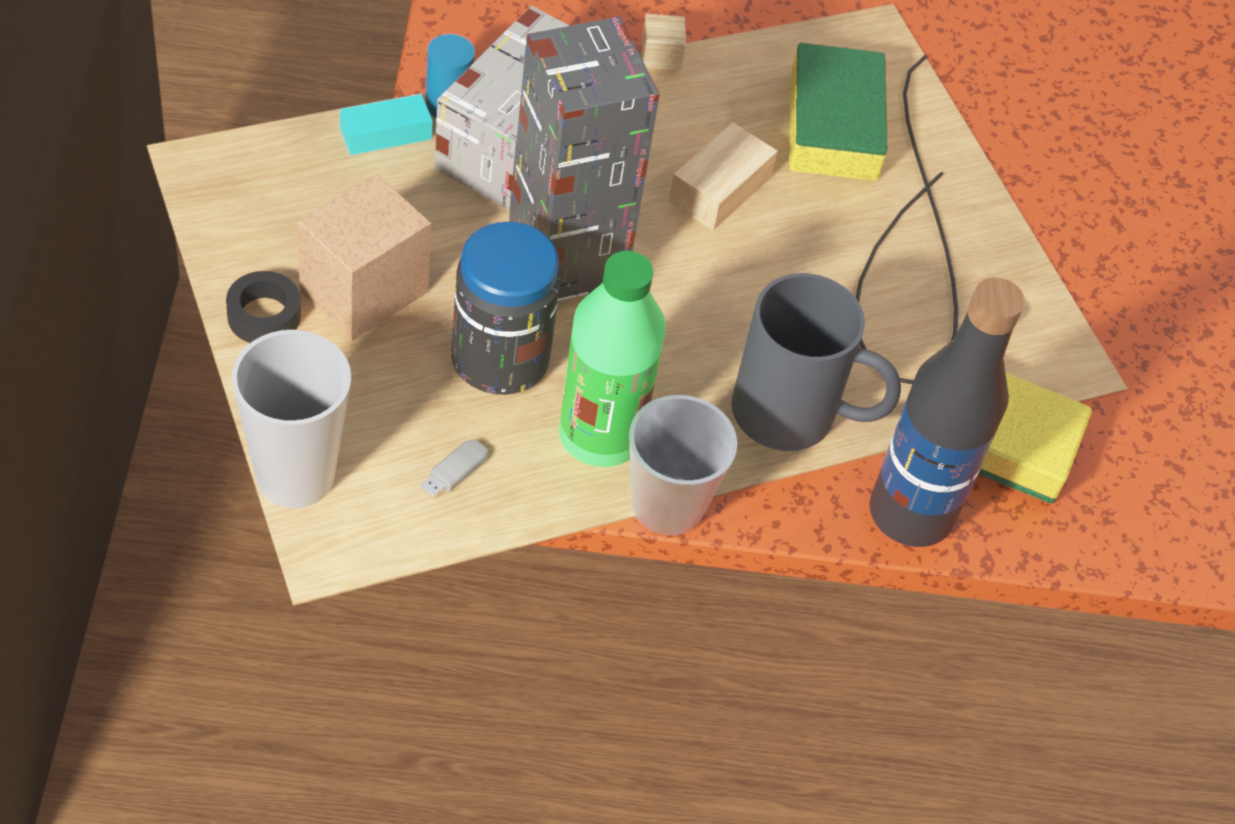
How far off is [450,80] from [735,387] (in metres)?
0.325

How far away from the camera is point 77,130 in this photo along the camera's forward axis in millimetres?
1783

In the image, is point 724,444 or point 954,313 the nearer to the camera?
point 724,444

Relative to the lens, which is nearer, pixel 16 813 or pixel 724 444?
pixel 724 444

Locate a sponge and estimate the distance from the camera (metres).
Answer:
(837,112), 1.556 metres

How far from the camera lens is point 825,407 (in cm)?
138.0

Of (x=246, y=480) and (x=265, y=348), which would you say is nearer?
(x=265, y=348)

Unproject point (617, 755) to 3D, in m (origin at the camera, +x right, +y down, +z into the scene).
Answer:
(0.000, 0.345, 2.067)

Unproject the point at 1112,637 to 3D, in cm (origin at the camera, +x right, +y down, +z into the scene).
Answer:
(53.2, 24.2, 221.0)

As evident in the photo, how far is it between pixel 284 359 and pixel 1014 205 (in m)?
0.590

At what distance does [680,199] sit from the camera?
152.1 cm

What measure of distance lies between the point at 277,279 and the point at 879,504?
1.448ft

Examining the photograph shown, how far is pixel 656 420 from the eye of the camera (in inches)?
52.75

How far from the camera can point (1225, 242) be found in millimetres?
1571

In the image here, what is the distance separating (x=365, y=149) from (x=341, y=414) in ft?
1.045

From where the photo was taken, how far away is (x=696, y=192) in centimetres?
150.4

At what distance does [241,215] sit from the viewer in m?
1.481

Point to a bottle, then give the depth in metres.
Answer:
(612, 362), 1.292 metres

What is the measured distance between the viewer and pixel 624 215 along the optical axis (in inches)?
55.63
